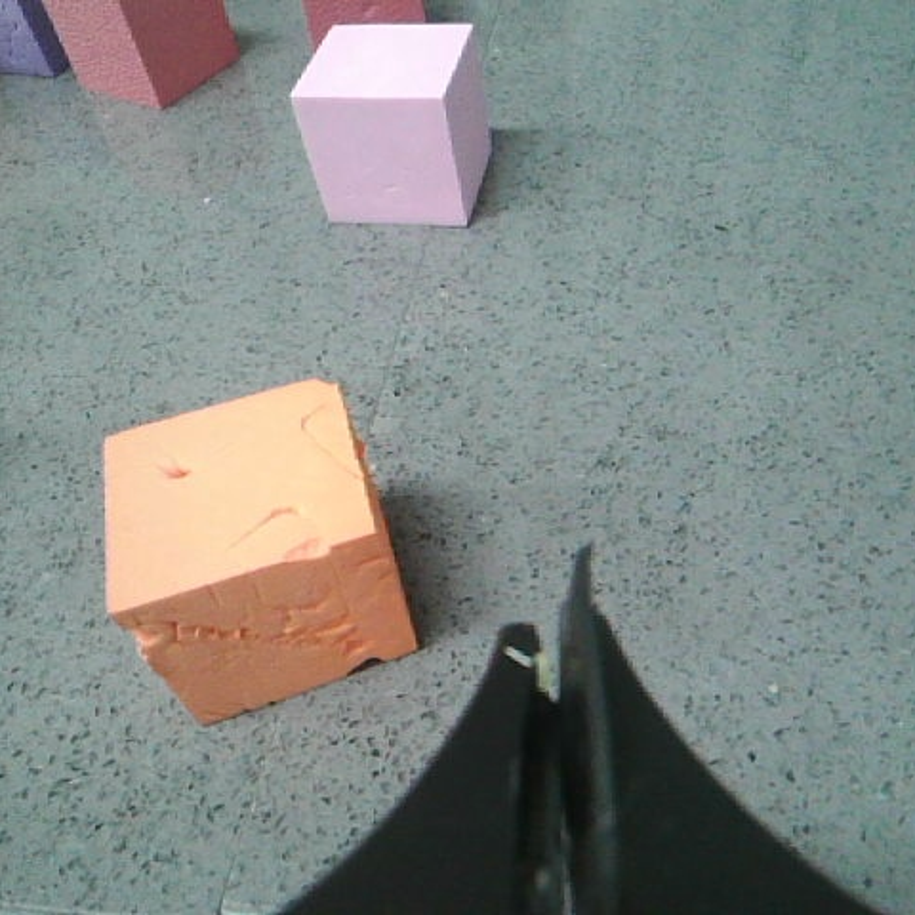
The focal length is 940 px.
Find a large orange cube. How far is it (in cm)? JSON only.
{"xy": [254, 582], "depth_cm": 22.5}
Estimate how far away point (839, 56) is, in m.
0.475
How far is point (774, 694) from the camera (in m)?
0.254
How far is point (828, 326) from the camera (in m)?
0.346
